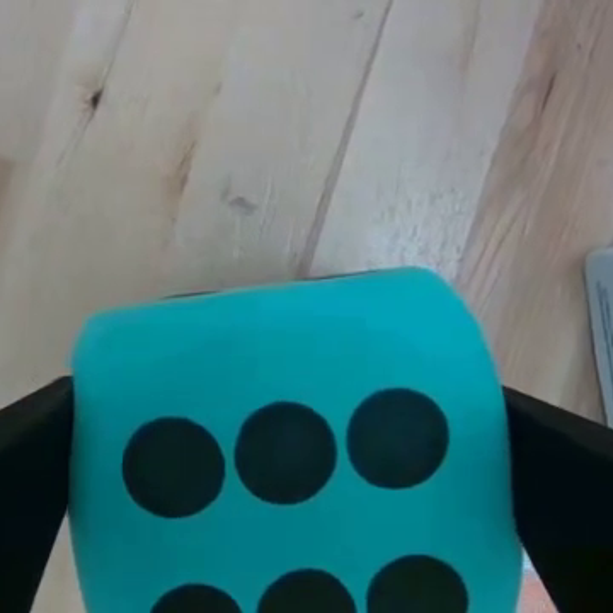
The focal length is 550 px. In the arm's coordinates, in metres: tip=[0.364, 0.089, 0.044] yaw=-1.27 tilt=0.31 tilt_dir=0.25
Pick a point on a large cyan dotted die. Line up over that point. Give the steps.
Large cyan dotted die: at (293, 487)
Where the gripper would land: (284, 403)
Error right in the image ≈ -0.001 m
Error up in the image ≈ -0.009 m
Image right, in the arm's axes = (cos(yaw), sin(yaw)) = (cos(-1.27), sin(-1.27)) = (0.296, -0.955)
Image up, in the arm's axes = (-sin(yaw), cos(yaw)) = (0.955, 0.296)
Move = error right × image right + error up × image up = -0.001 × (0.296, -0.955) + (-0.009) × (0.955, 0.296) = (-0.009, -0.002) m
Target = tip + move = (0.364, 0.089) + (-0.009, -0.002) = (0.355, 0.087) m
Length of the move = √((-0.009)² + (-0.002)²) = 0.009 m
Already lined up (within 0.02 m)? 0.009 < 0.02, so yes
